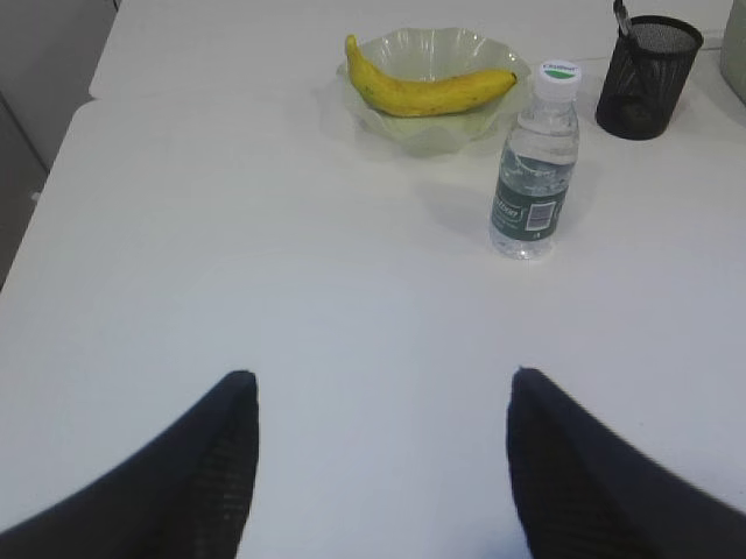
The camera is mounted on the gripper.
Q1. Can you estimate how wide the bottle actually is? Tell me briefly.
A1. About 58 mm, judging by the image.

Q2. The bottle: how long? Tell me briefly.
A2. 178 mm.

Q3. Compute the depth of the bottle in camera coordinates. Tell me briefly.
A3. Approximately 457 mm.

